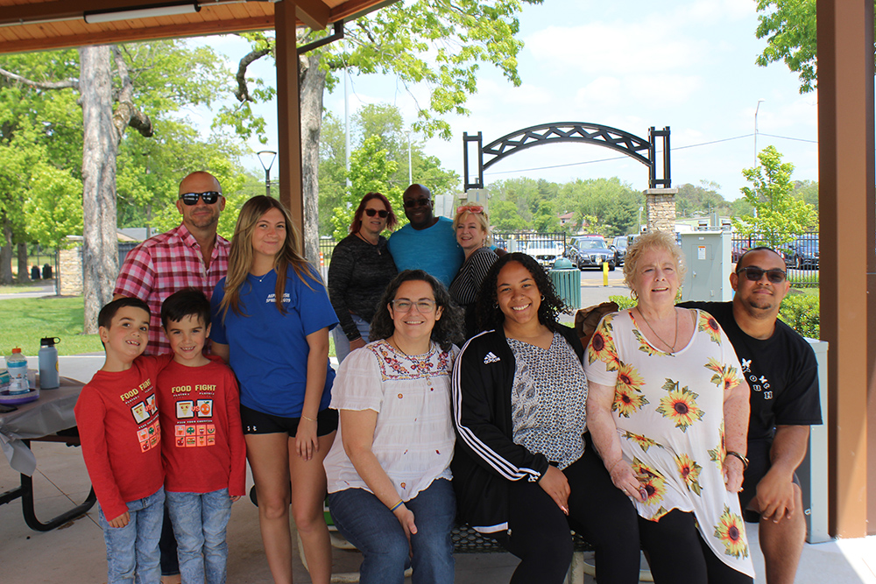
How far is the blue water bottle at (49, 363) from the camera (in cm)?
341.8
